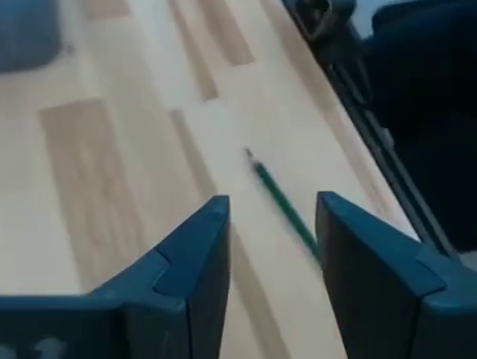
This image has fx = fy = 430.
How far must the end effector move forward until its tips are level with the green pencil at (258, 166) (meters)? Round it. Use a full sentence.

Depth-wise, along the approach, the green pencil at (258, 166) lies in front of the fingers by 0.19 m.

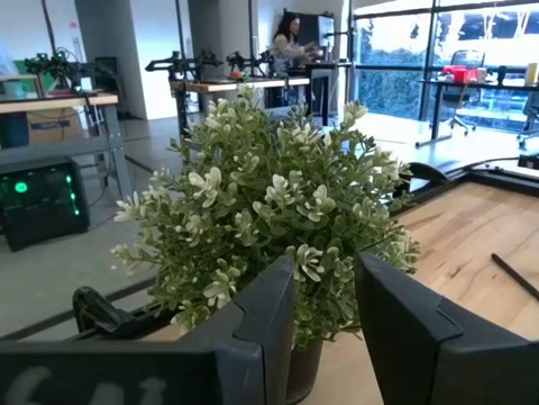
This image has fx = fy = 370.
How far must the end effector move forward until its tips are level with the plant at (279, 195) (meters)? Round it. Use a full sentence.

Depth-wise, along the approach, the plant at (279, 195) lies in front of the fingers by 0.07 m.

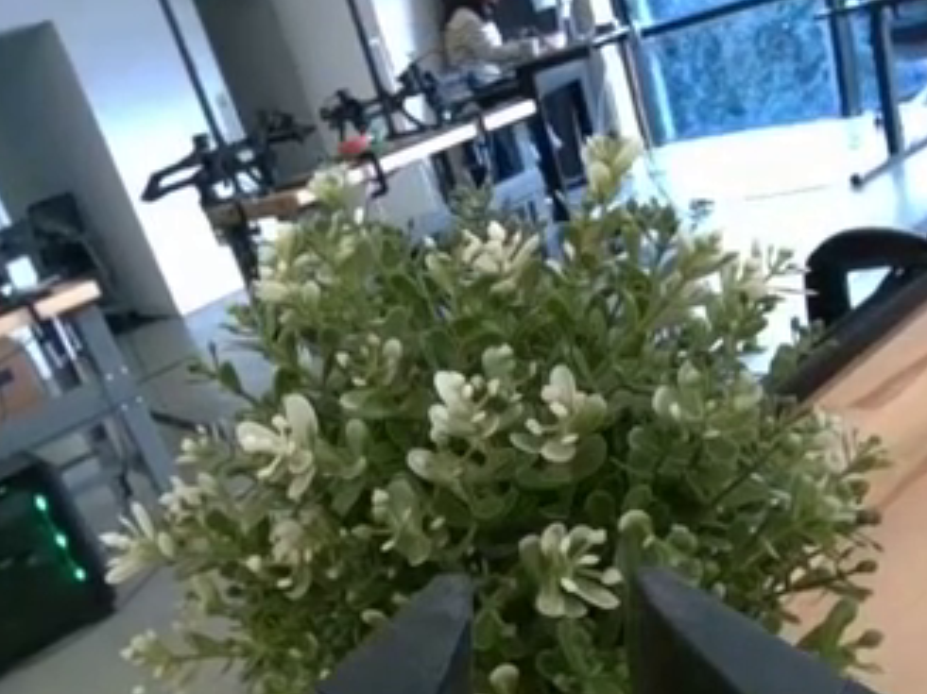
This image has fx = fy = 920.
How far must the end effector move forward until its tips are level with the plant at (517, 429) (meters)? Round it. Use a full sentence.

Depth-wise, along the approach, the plant at (517, 429) lies in front of the fingers by 0.07 m.

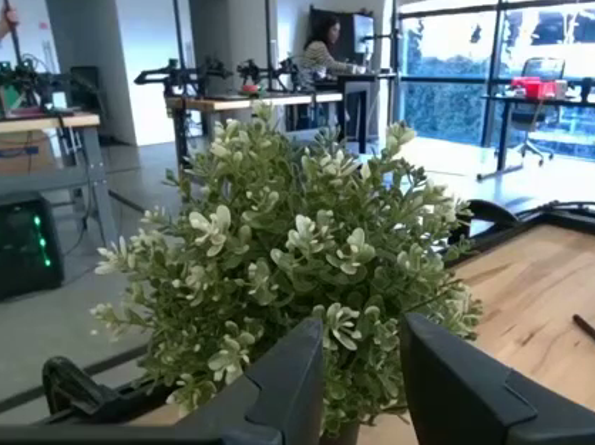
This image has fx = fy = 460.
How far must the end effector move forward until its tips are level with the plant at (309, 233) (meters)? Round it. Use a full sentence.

Depth-wise, along the approach, the plant at (309, 233) lies in front of the fingers by 0.08 m.

